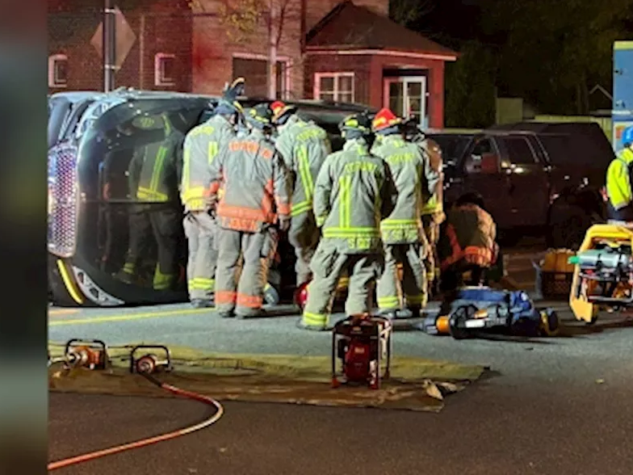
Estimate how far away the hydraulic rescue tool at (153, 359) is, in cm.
858.2
